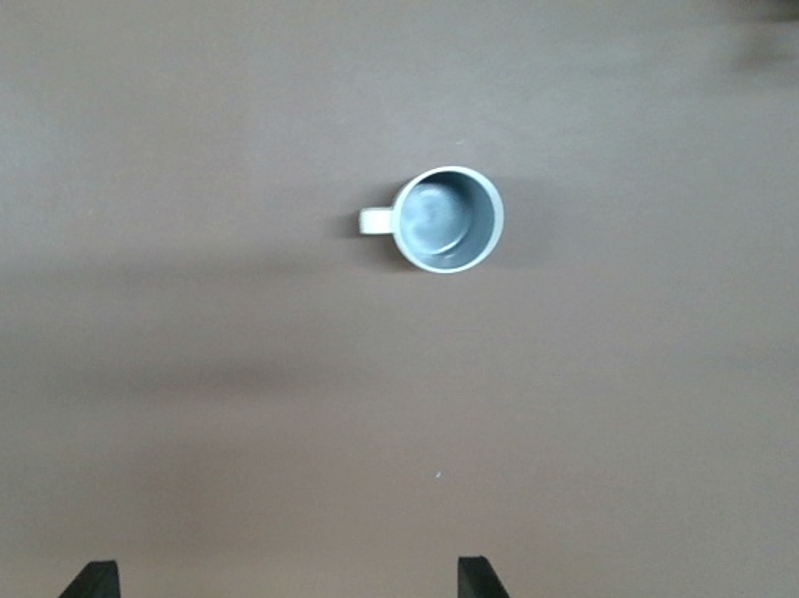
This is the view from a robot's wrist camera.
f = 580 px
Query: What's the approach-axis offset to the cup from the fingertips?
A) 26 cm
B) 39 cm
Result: B)
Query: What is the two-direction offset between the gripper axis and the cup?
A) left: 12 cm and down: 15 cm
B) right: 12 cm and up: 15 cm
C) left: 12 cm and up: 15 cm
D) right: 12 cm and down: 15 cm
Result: B)
